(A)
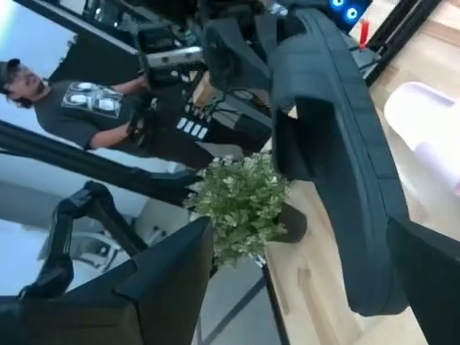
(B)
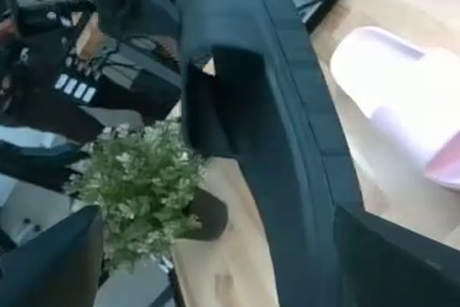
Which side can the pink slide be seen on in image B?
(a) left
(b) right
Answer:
(b)
